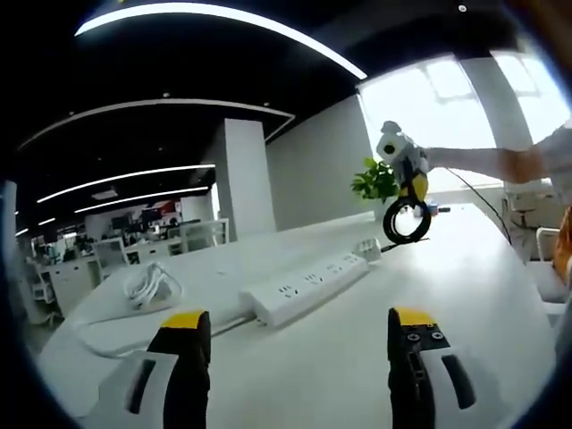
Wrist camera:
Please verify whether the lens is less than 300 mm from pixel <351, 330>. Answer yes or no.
yes
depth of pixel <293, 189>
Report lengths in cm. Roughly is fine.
Somewhere near 318 cm.
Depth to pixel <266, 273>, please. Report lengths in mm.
Roughly 386 mm.
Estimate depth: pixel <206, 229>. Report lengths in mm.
It's 1463 mm away.
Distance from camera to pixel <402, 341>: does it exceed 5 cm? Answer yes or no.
yes
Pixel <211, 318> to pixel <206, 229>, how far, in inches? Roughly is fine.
approx 55 in
